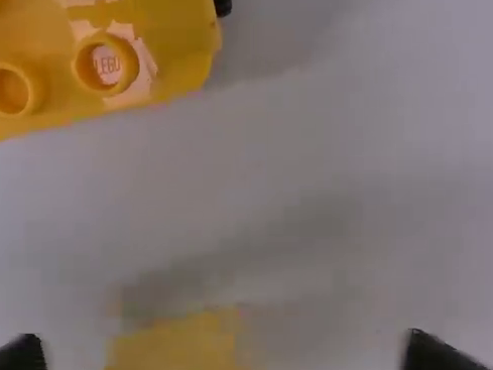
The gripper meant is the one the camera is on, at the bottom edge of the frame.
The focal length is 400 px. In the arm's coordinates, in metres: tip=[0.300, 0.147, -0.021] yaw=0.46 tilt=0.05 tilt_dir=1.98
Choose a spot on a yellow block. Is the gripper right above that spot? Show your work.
Yellow block: at (13, 48)
Spot straight below the gripper: (222, 339)
Gap right in the image ≈ -0.034 m
Gap up in the image ≈ 0.068 m
Image right, in the arm's axes = (cos(yaw), sin(yaw)) = (cos(0.46), sin(0.46)) = (0.896, 0.444)
Image up, in the arm's axes = (-sin(yaw), cos(yaw)) = (-0.444, 0.896)
Move = gap right × image right + gap up × image up = -0.034 × (0.896, 0.444) + 0.068 × (-0.444, 0.896) = (-0.061, 0.046) m
Goal = tip + move = (0.300, 0.147) + (-0.061, 0.046) = (0.239, 0.193) m
Distance to move = √((-0.061)² + 0.046²) = 0.076 m
Lined up (within 0.02 m)? 0.076 ≥ 0.02, so no
